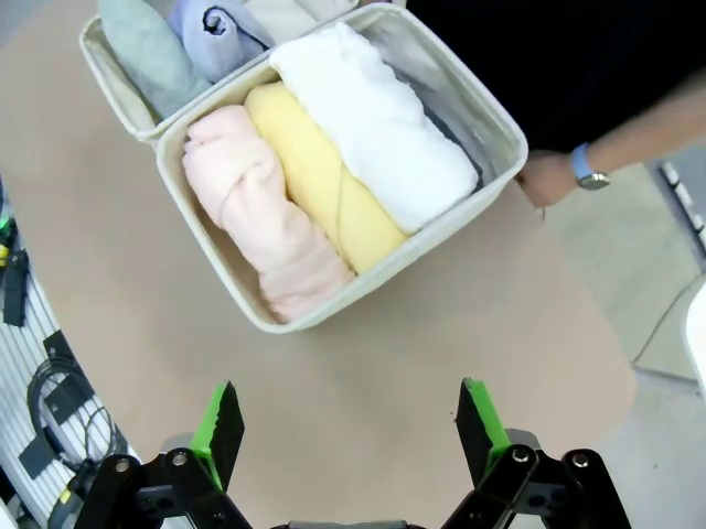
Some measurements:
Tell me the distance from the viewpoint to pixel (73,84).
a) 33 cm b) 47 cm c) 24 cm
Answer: b) 47 cm
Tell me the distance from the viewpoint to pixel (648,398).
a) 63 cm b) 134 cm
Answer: b) 134 cm
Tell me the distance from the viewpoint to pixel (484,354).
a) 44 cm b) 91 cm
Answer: a) 44 cm
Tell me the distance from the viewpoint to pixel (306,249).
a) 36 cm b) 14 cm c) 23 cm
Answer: a) 36 cm
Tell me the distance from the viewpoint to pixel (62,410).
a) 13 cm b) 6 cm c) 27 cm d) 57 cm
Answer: d) 57 cm
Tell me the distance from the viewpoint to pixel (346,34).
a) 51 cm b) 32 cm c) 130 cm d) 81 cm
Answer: b) 32 cm
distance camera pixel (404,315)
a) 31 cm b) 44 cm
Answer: b) 44 cm
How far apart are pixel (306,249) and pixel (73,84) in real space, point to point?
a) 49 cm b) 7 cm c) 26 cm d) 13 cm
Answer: a) 49 cm
